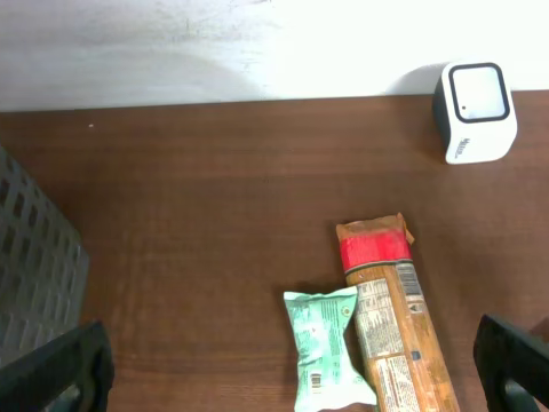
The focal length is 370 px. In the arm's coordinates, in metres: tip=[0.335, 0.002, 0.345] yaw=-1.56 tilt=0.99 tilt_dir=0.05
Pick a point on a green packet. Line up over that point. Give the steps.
Green packet: pixel (333, 387)
Going straight down, the gripper lands at: (312, 403)
Offset right in the image: about 0.022 m
Offset up in the image: about 0.014 m
Image right, in the arm's axes = (cos(yaw), sin(yaw)) = (cos(-1.56), sin(-1.56)) = (0.011, -1.000)
Image up, in the arm's axes = (-sin(yaw), cos(yaw)) = (1.000, 0.011)
Move = offset right * image right + offset up * image up = 0.022 * (0.011, -1.000) + 0.014 * (1.000, 0.011) = (0.014, -0.022) m
New position = tip + move = (0.335, 0.002) + (0.014, -0.022) = (0.349, -0.020) m
Distance to move = sqrt(0.014^2 + (-0.022)^2) = 0.026 m
Lined up before the move (within 0.02 m)? 0.026 >= 0.02, so no
